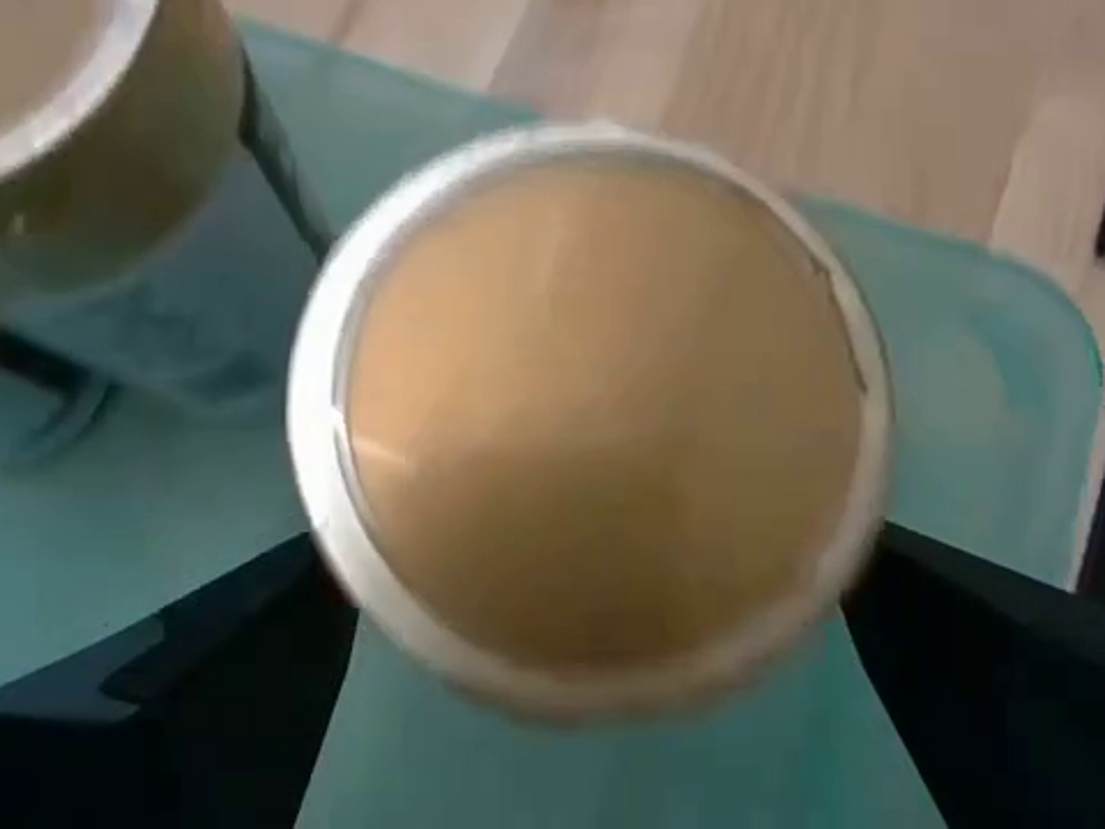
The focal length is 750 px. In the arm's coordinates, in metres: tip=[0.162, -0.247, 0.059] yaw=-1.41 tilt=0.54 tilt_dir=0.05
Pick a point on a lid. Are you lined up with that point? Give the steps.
Lid: at (595, 427)
Where the gripper would land: (589, 552)
Error right in the picture ~ -0.005 m
Error up in the picture ~ 0.012 m
Picture right, in the arm's axes = (cos(yaw), sin(yaw)) = (cos(-1.41), sin(-1.41)) = (0.160, -0.987)
Picture up, in the arm's axes = (-sin(yaw), cos(yaw)) = (0.987, 0.160)
Move = error right * picture right + error up * picture up = -0.005 * (0.160, -0.987) + 0.012 * (0.987, 0.160) = (0.011, 0.007) m
Goal = tip + move = (0.162, -0.247) + (0.011, 0.007) = (0.173, -0.240) m
Length of the move = sqrt(0.011**2 + 0.007**2) = 0.013 m
Lined up (within 0.02 m)? 0.013 < 0.02, so yes
